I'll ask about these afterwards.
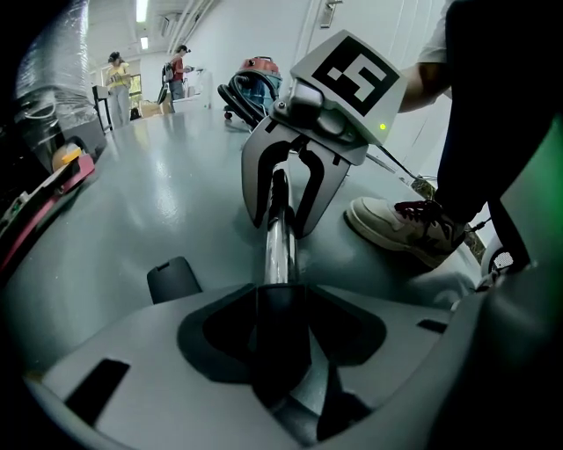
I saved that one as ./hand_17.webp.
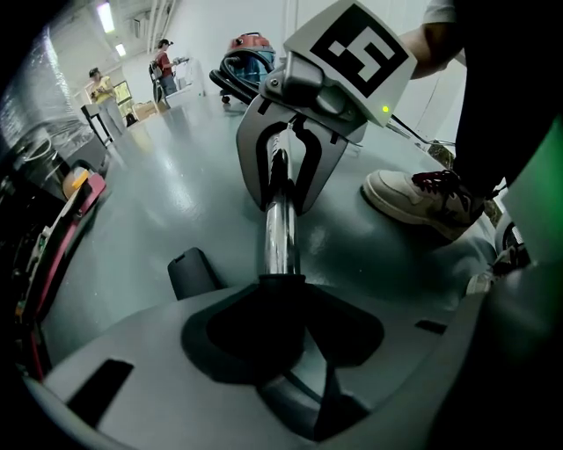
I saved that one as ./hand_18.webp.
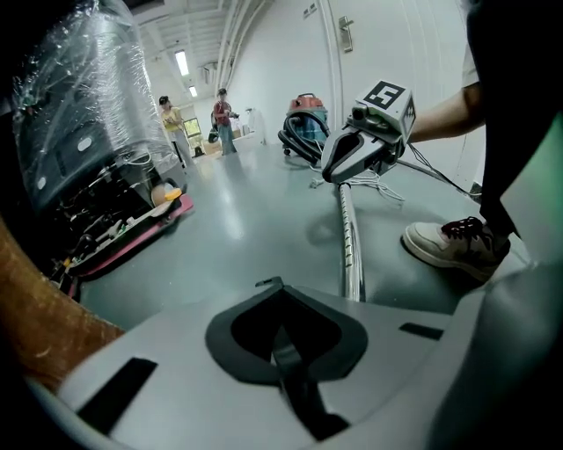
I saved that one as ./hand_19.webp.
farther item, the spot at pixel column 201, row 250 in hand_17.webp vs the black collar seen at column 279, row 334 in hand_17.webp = The spot at pixel column 201, row 250 in hand_17.webp
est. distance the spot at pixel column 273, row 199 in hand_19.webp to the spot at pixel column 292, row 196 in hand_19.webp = 7 cm
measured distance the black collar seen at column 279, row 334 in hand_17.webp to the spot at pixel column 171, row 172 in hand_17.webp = 36 cm
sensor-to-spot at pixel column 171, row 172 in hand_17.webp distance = 24 cm
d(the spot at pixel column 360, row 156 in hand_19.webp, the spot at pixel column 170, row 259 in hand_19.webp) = 48 cm
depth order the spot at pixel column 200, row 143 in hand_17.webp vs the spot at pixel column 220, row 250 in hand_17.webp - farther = The spot at pixel column 200, row 143 in hand_17.webp
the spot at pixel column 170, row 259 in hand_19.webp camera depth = 30 cm
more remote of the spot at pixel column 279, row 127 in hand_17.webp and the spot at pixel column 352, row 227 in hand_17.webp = The spot at pixel column 352, row 227 in hand_17.webp
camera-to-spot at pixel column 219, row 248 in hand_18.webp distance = 17 cm
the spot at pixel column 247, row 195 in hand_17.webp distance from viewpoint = 13 cm
